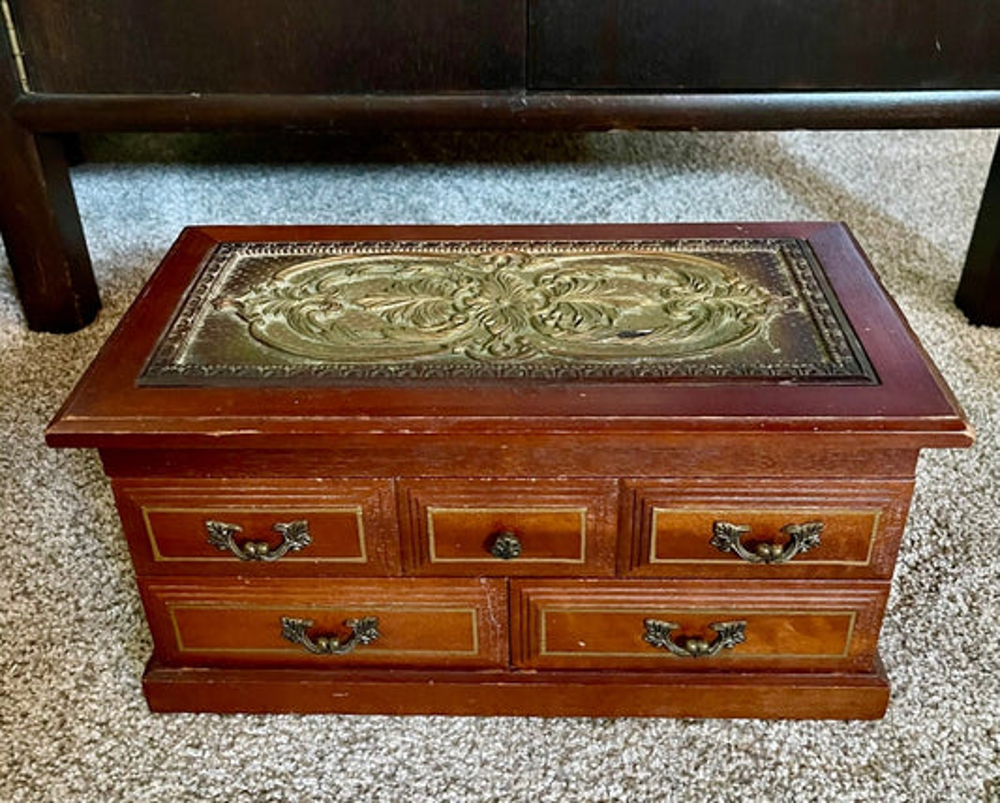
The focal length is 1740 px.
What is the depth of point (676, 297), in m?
0.670
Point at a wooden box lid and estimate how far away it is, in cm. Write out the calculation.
Pixel: (505, 336)
Endpoints: (107, 344), (910, 336)
Span in the image = √((910 − 107)² + (344 − 336)²) = 803 px
True span ≈ 29.8 cm
Distance from the camera = focal length × true span / span in the image = 1740 × 29.8 / 803 = 64.6 cm
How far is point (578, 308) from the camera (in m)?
0.663
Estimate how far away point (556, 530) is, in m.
0.620
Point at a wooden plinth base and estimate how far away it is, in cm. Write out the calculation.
Pixel: (520, 691)
Endpoints: (149, 691), (886, 696)
Span in the image = √((886 − 149)² + (696 − 691)²) = 737 px
True span ≈ 27.8 cm
Distance from the camera = focal length × true span / span in the image = 1740 × 27.8 / 737 = 65.6 cm
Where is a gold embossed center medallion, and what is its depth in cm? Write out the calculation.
Pixel: (509, 314)
Endpoints: (177, 319), (835, 308)
Span in the image = √((835 − 177)² + (319 − 308)²) = 658 px
True span ≈ 25.1 cm
Distance from the camera = focal length × true span / span in the image = 1740 × 25.1 / 658 = 66.4 cm
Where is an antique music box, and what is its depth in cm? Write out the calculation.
Pixel: (513, 471)
Endpoints: (47, 434), (963, 441)
Span in the image = √((963 − 47)² + (441 − 434)²) = 916 px
True span ≈ 33.3 cm
Distance from the camera = focal length × true span / span in the image = 1740 × 33.3 / 916 = 63.3 cm
